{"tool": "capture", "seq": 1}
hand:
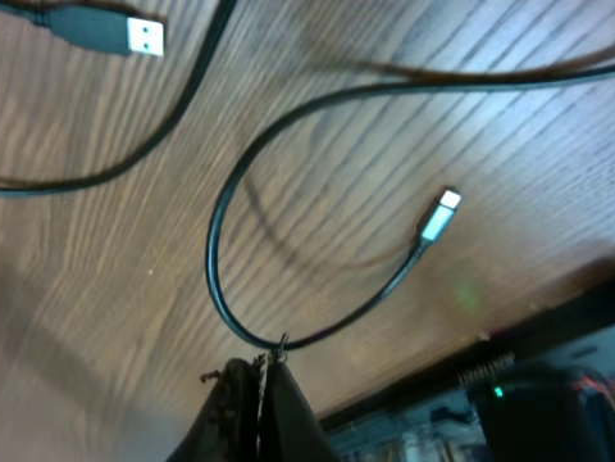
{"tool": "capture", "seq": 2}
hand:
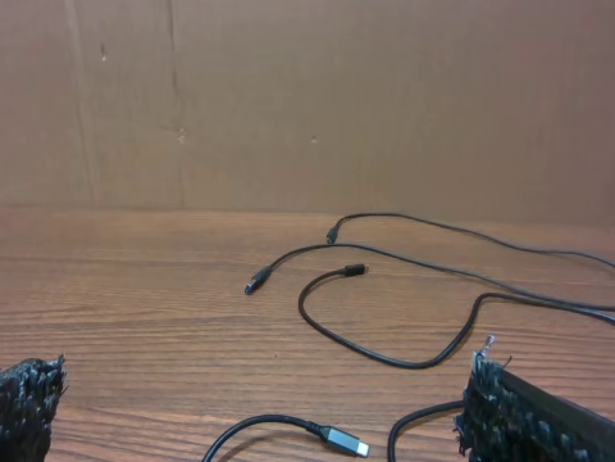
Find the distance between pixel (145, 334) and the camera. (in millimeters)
374
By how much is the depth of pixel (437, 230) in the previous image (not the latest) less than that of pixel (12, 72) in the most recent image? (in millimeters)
323
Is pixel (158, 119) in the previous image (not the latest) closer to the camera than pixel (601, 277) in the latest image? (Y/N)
Y
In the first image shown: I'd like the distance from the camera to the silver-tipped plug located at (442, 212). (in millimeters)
216
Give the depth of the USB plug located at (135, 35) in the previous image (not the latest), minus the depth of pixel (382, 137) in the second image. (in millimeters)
-450
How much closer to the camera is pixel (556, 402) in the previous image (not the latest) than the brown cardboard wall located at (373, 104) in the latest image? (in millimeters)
299
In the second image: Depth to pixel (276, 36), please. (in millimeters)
537
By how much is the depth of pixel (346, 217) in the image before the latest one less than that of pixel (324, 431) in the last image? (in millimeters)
62
